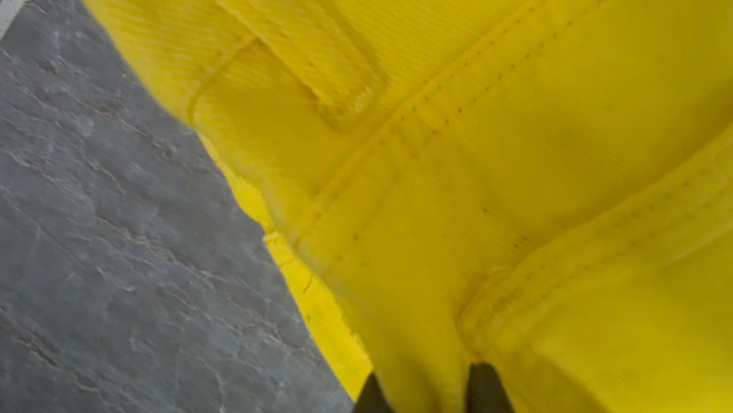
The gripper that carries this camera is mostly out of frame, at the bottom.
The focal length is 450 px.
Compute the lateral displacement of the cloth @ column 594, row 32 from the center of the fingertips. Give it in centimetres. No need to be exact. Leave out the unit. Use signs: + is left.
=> -4
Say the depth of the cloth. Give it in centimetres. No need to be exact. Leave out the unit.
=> 10
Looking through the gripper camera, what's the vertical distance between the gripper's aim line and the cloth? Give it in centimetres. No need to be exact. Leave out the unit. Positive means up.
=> 6
